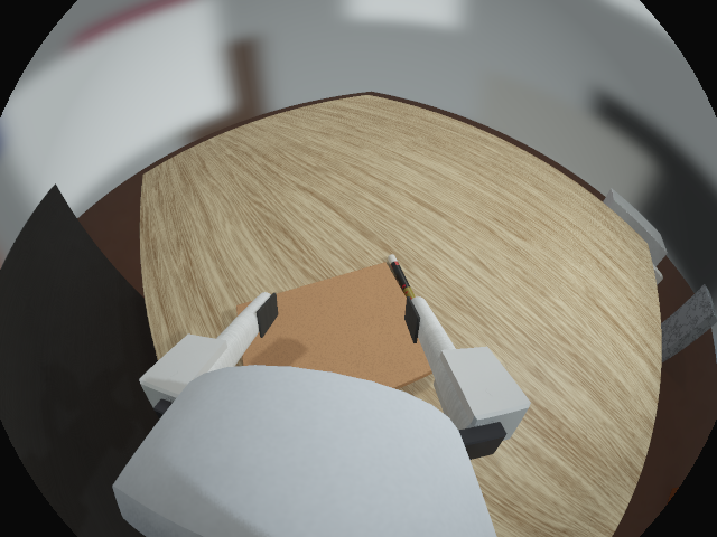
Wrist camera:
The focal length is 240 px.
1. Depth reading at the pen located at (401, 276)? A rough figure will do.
28 cm.
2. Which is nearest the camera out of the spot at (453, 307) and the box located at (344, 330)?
The box located at (344, 330).
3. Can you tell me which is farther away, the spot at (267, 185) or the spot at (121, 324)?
The spot at (121, 324).
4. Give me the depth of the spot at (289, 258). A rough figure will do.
31 cm.
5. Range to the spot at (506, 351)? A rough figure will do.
23 cm.
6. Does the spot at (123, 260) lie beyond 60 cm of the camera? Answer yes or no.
Yes.
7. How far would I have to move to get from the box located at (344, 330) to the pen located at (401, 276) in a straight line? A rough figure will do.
10 cm.
